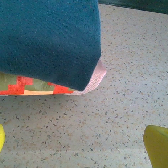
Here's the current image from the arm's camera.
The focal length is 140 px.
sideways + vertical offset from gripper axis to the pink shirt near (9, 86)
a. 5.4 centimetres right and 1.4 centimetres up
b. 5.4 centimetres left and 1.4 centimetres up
b
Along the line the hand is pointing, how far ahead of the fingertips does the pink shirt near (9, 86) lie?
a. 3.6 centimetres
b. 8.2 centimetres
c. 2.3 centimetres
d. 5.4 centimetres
a
